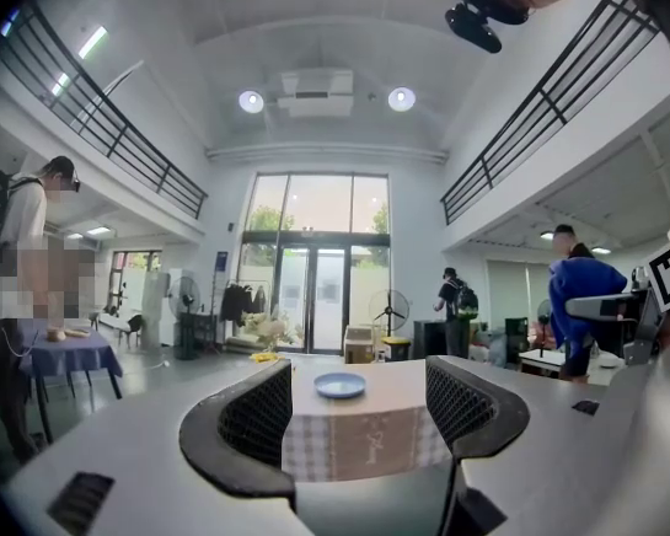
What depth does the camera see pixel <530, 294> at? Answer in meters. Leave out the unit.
3.4
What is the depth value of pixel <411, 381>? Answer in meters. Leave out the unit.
0.8
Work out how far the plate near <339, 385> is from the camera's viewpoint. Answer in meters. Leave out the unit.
0.8
